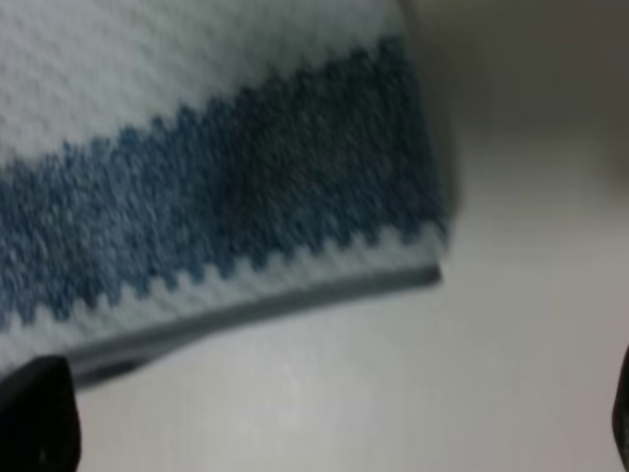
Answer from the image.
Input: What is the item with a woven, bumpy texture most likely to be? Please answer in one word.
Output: Towel
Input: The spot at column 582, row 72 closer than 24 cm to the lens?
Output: Yes
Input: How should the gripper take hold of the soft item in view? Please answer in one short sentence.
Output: It should pinch the fabric gently near its free corner, keeping the fingertips clear of the surface beneath.
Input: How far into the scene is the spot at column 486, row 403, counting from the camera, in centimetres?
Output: Approximately 19.0 cm
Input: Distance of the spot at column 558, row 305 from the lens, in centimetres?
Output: Approximately 18.2 cm
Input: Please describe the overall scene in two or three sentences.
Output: A textured white cloth with a broad blue band lies across the upper left of the view, with a thin grey edge along its lower side. It rests on a plain, pale surface, and the image is somewhat blurred. Dark shapes, likely the gripper's fingers, intrude at the lower left and right edges.
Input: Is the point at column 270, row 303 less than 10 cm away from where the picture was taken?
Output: No
